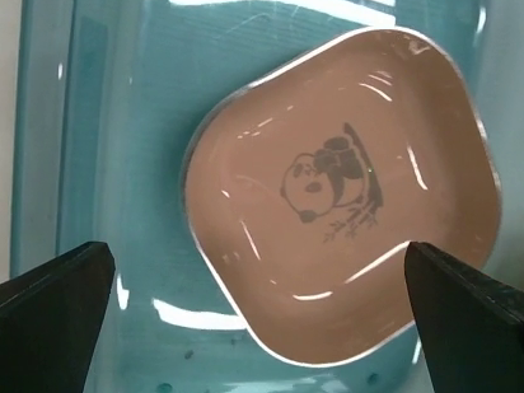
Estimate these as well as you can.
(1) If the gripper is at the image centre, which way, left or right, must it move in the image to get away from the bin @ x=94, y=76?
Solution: right
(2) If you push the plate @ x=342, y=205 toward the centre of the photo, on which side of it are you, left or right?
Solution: right
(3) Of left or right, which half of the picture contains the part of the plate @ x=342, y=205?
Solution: right
